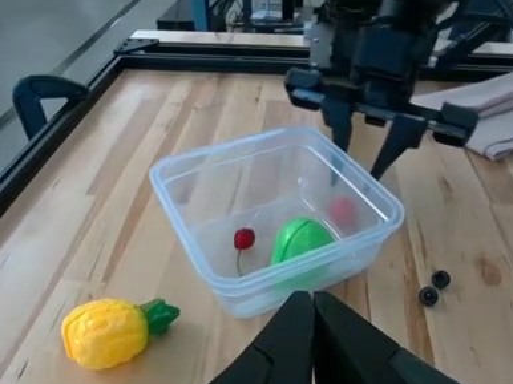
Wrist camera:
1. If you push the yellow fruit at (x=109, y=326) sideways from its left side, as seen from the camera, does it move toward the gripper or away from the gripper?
toward the gripper
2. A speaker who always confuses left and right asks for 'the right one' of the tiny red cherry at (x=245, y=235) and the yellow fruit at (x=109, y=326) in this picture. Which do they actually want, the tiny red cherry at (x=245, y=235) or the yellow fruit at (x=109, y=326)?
the yellow fruit
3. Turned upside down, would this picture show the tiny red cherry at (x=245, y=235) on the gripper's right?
yes
